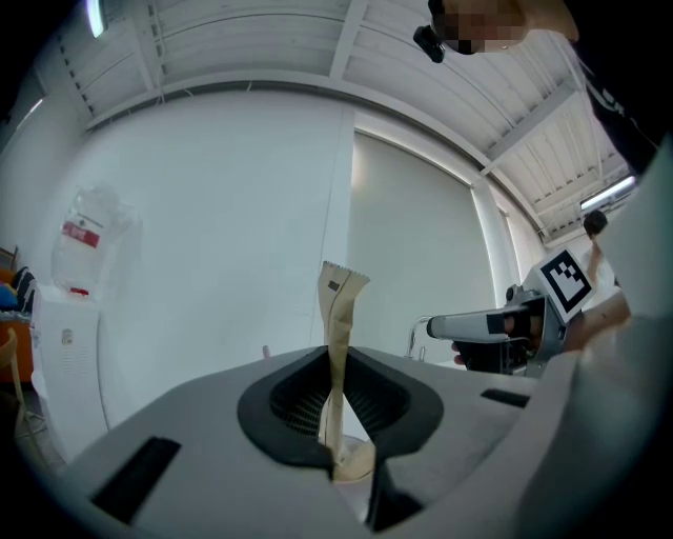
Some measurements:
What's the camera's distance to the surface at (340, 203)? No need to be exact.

70 centimetres.

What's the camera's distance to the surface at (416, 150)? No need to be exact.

129 centimetres.

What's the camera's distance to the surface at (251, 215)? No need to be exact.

58 centimetres.

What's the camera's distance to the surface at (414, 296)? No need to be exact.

87 centimetres.

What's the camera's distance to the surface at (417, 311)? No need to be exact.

85 centimetres.

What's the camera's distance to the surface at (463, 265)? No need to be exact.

107 centimetres.

